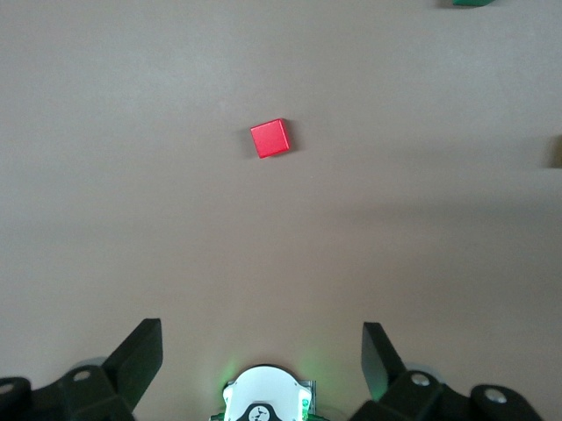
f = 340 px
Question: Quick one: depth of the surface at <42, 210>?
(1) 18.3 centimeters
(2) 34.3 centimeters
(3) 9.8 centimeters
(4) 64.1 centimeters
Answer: 4

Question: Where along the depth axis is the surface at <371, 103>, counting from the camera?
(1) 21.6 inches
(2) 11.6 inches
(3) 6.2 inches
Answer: 1

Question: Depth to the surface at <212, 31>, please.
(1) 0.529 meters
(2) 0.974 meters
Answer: 1

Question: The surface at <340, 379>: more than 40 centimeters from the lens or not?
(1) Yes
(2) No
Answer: 1

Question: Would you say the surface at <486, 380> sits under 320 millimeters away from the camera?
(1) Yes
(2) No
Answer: 2

